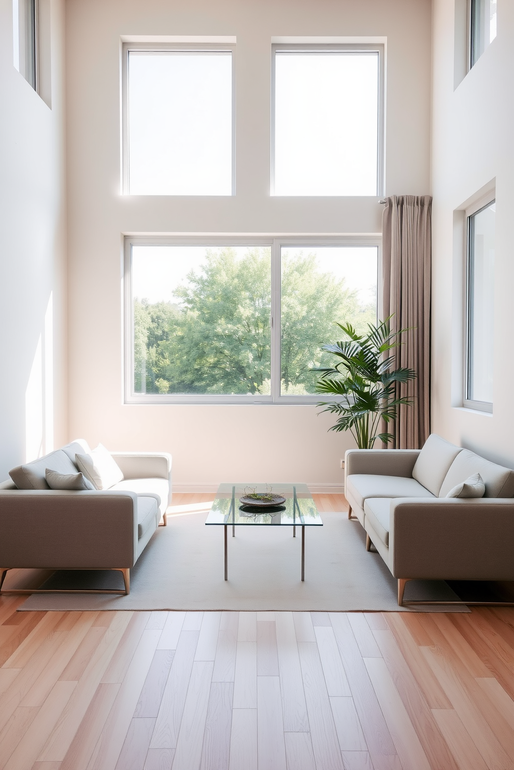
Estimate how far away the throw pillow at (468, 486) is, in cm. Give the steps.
Edges: (448, 492), (484, 491)
Physical size ≈ 20.5 cm
Size in the image = √((484 - 448)² + (492 - 491)²) = 36 px
Focal length ≈ 590 px
Distance from the camera = focal length × physical size / size in the image = 590 × 20.5 / 36 = 336.0 cm
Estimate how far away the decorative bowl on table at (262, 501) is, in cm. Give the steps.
Edges: (239, 501), (286, 501)
Physical size ≈ 31.7 cm
Size in the image = 286 - 239 = 47 px
Distance from the camera = focal length × physical size / size in the image = 590 × 31.7 / 47 = 397.9 cm
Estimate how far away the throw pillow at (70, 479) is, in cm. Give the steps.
Edges: (45, 478), (91, 483)
Physical size ≈ 27.4 cm
Size in the image = √((91 - 45)² + (483 - 478)²) = 46 px
Distance from the camera = focal length × physical size / size in the image = 590 × 27.4 / 46 = 351.4 cm
